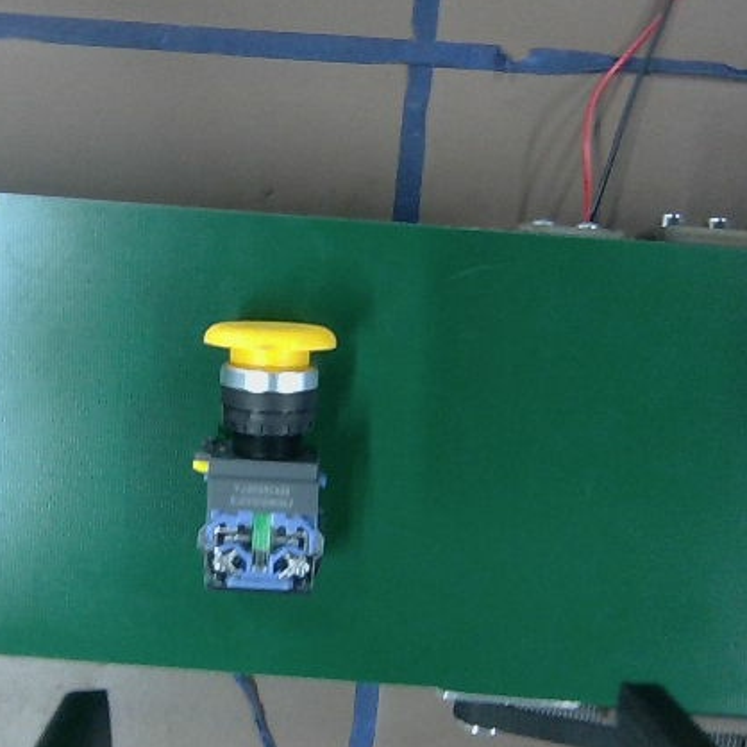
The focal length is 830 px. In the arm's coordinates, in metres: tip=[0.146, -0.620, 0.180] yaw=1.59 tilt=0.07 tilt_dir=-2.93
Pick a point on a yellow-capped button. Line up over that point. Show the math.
Yellow-capped button: at (270, 345)
Where the gripper would land: (339, 569)
Gap right in the image: about -0.020 m
Gap up in the image: about 0.072 m
Image right, in the arm's axes = (cos(yaw), sin(yaw)) = (cos(1.59), sin(1.59)) = (-0.019, 1.000)
Image up, in the arm's axes = (-sin(yaw), cos(yaw)) = (-1.000, -0.019)
Move = gap right * image right + gap up * image up = -0.020 * (-0.019, 1.000) + 0.072 * (-1.000, -0.019) = (-0.072, -0.021) m
Goal = tip + move = (0.146, -0.620) + (-0.072, -0.021) = (0.074, -0.641) m
Length of the move = sqrt((-0.072)^2 + (-0.021)^2) = 0.075 m
Lined up to begin with (within 0.02 m)? 0.075 >= 0.02, so no
